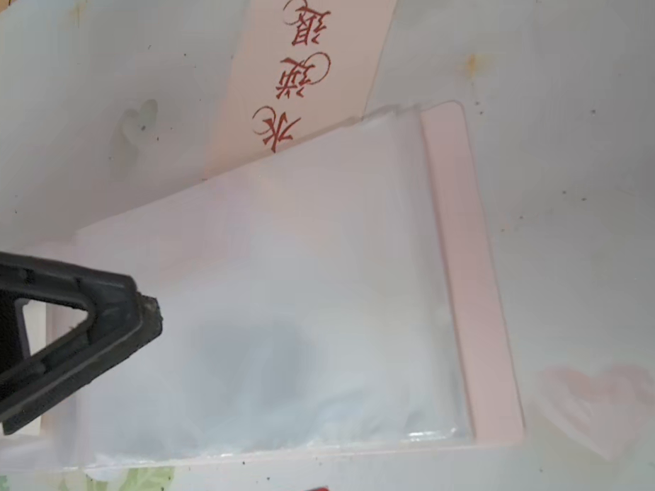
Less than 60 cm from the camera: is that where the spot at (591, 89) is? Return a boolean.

true

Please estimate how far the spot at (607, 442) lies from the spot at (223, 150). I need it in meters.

I'd say 0.230 m.

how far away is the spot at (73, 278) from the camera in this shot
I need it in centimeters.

The spot at (73, 278) sits about 12.9 cm away.

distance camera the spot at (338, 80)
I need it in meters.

0.275 m or so.

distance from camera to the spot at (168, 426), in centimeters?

25.2 cm, roughly.

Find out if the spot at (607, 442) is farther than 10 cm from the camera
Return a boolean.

true

